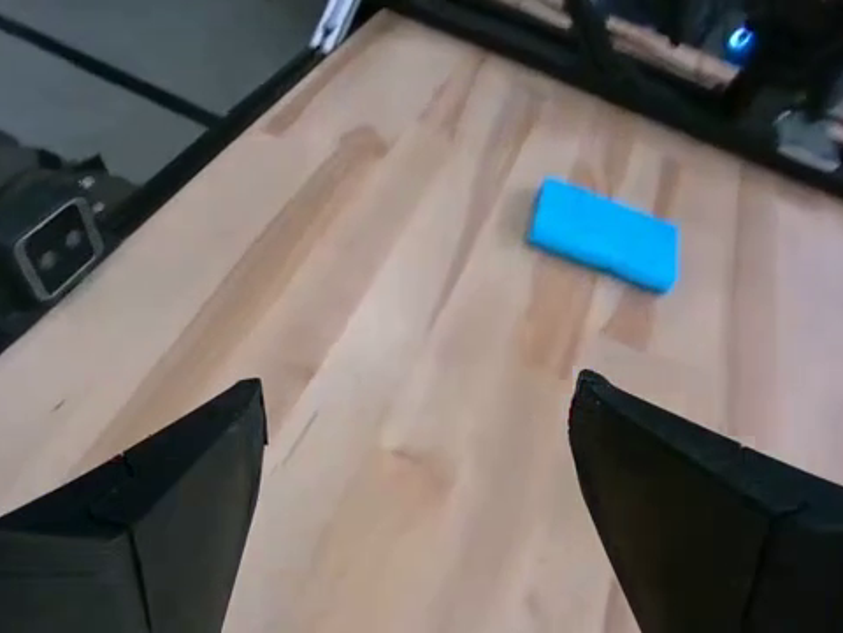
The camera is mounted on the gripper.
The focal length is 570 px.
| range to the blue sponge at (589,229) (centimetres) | 39.9 |
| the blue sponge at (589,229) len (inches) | 4.1 |
